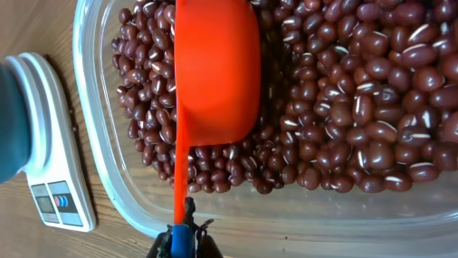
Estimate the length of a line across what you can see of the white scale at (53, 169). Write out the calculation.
True span ≈ 21.3 cm
Edge pixels: (24, 52), (67, 228)
Span in pixels = √((67 - 24)² + (228 - 52)²) = 181 px
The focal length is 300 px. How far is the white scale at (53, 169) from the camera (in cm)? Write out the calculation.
Distance from the camera = focal length × true span / span in pixels = 300 × 21.3 / 181 = 35.3 cm
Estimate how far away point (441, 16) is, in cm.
7.4
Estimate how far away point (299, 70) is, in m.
0.11
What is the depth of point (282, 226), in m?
0.16
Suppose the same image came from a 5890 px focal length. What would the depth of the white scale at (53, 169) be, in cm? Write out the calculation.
Distance from the camera = focal length × true span / span in pixels = 5890 × 21.3 / 181 = 693.1 cm
